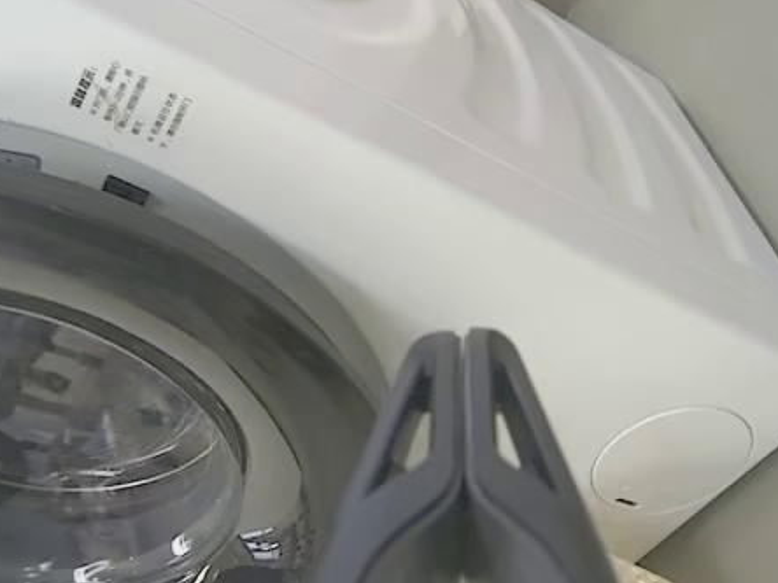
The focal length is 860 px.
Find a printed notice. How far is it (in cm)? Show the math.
Location: (128, 102)
Edge pixels: (79, 76), (180, 129)
Size in pixels = √((180 − 79)² + (129 − 76)²) = 114 px
Physical size ≈ 4.5 cm
Depth = focal length × physical size ÷ size in pixels = 860 × 4.5 ÷ 114 = 33.9 cm
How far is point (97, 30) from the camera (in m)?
0.340
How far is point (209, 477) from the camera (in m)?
0.516
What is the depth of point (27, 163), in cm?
34.9
